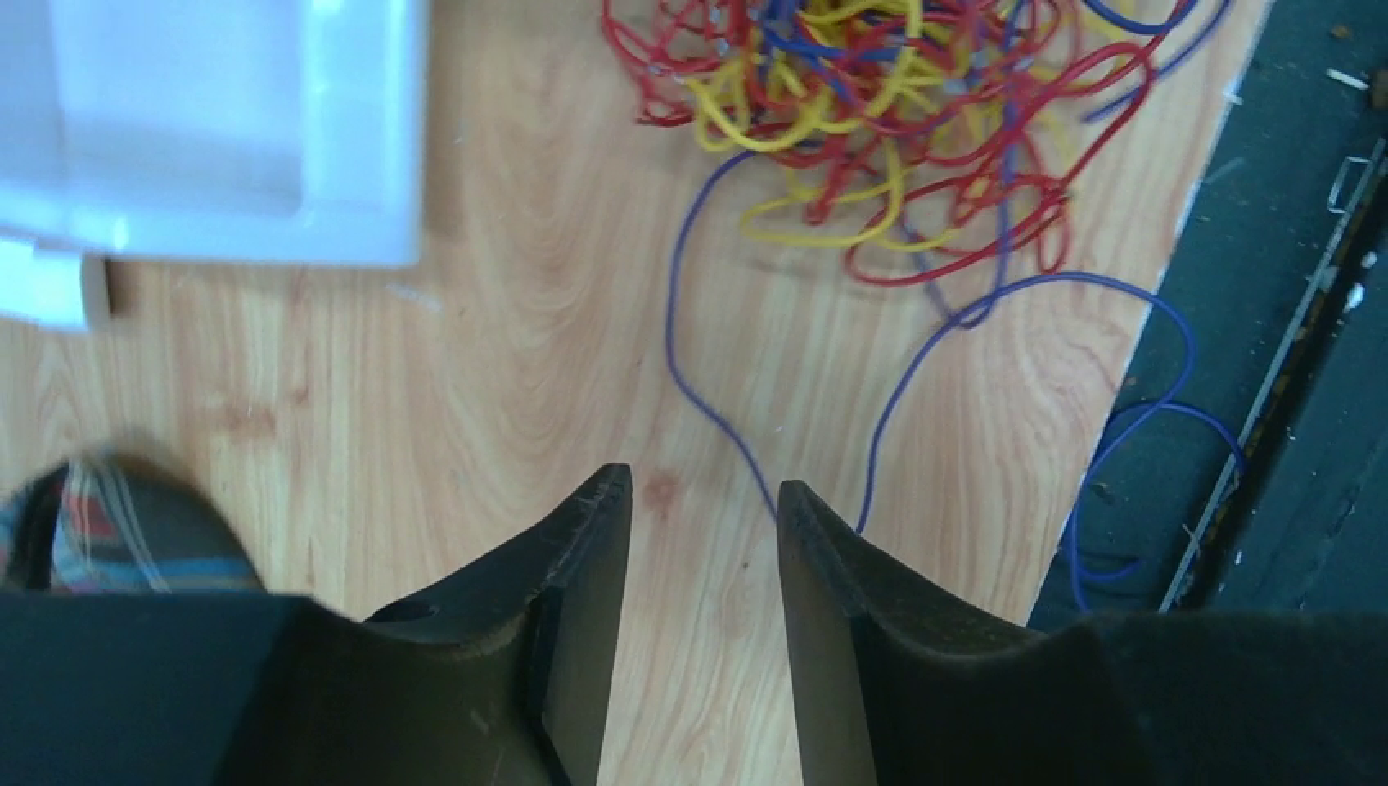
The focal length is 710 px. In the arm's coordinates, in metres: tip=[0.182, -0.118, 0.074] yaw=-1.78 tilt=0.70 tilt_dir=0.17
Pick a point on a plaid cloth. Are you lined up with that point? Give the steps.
Plaid cloth: at (108, 531)
Going straight down, the gripper lands at: (772, 416)
Error right in the image ≈ -0.248 m
Error up in the image ≈ -0.062 m
Image right, in the arm's axes = (cos(yaw), sin(yaw)) = (cos(-1.78), sin(-1.78)) = (-0.208, -0.978)
Image up, in the arm's axes = (-sin(yaw), cos(yaw)) = (0.978, -0.208)
Move = error right * image right + error up * image up = -0.248 * (-0.208, -0.978) + (-0.062) * (0.978, -0.208) = (-0.009, 0.255) m
Goal = tip + move = (0.182, -0.118) + (-0.009, 0.255) = (0.173, 0.137) m
Distance to move = sqrt((-0.009)^2 + 0.255^2) = 0.255 m
Lined up (within 0.02 m)? 0.255 >= 0.02, so no
